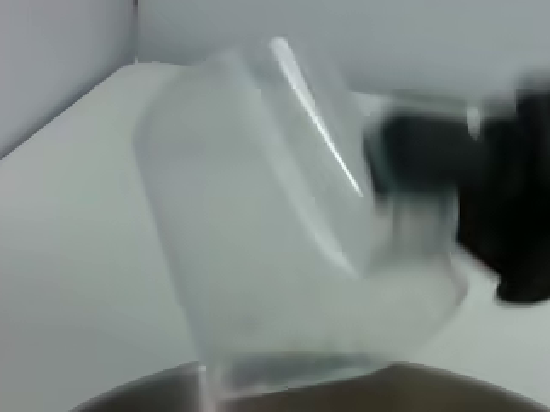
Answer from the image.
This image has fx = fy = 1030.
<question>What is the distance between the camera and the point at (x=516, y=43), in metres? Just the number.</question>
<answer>0.79</answer>
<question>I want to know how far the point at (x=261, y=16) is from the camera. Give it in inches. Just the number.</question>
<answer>33</answer>
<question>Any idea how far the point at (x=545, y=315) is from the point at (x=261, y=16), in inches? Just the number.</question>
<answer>15</answer>
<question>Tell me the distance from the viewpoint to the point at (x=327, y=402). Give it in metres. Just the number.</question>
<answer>0.36</answer>
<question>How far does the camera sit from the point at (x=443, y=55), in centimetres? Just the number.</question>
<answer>81</answer>
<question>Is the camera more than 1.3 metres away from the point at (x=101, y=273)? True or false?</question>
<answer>false</answer>
